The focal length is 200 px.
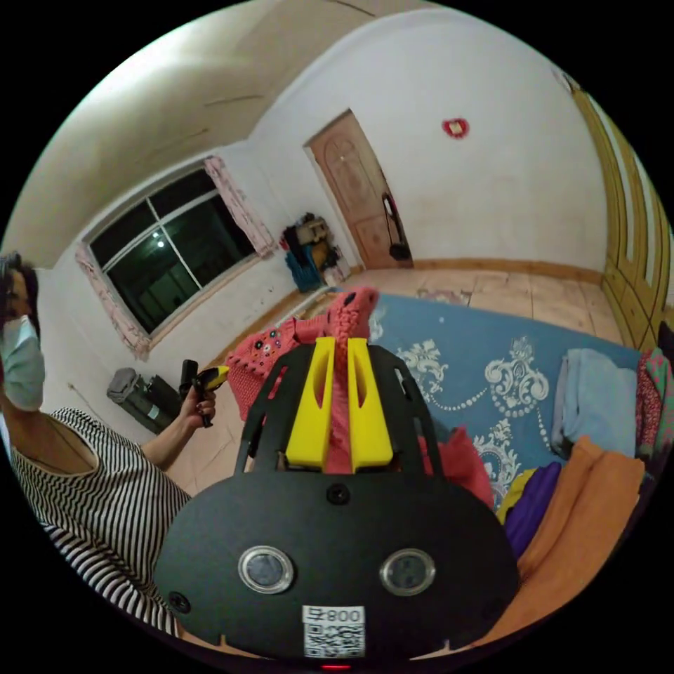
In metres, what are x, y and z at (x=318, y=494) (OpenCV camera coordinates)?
(-0.004, 0.041, 0.044)

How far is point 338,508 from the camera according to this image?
0.041 metres

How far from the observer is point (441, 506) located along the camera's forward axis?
0.039m

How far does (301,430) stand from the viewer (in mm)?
68

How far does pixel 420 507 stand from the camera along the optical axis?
4.0cm

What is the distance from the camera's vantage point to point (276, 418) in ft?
0.233

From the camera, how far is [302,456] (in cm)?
6.0

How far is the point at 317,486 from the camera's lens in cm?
4.6

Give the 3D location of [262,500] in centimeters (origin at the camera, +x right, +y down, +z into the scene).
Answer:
(-1.9, 4.3, 4.1)

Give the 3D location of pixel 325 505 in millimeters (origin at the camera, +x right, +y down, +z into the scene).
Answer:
(-2, 43, 41)

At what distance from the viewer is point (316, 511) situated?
40 mm

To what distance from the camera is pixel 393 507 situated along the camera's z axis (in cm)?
4.0
